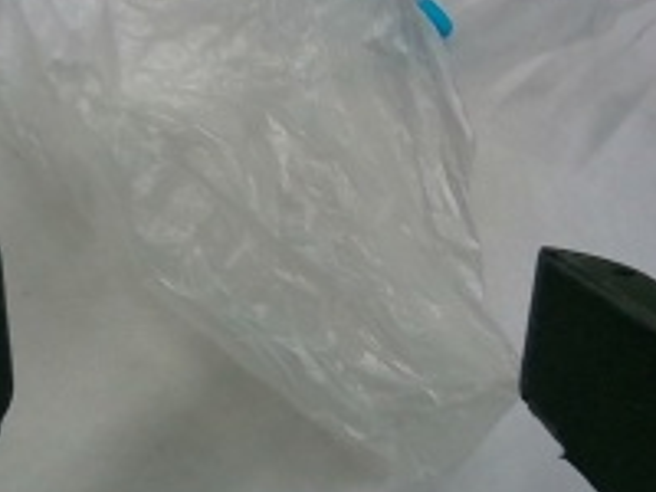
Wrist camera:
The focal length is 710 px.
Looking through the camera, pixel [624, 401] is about 86 millimetres away.
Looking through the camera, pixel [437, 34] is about 239 millimetres away.
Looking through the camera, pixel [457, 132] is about 219 millimetres away.
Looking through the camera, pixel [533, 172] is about 220 millimetres away.
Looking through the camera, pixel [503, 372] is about 179 millimetres away.
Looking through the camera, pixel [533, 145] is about 226 millimetres away.
